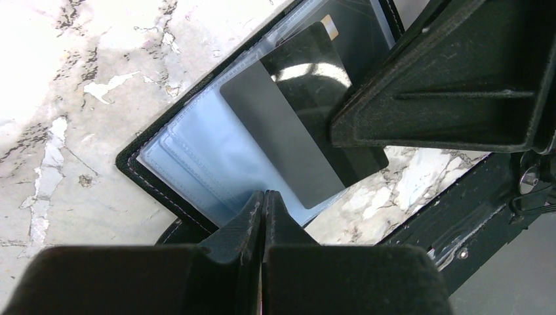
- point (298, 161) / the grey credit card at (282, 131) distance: 0.02 m.
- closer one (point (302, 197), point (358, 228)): Point (302, 197).
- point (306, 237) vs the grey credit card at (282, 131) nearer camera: Point (306, 237).
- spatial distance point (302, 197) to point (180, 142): 0.07 m.
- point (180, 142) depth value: 0.13 m.
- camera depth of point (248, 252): 0.07 m.
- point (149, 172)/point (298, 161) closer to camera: Point (149, 172).
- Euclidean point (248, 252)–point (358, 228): 0.15 m.
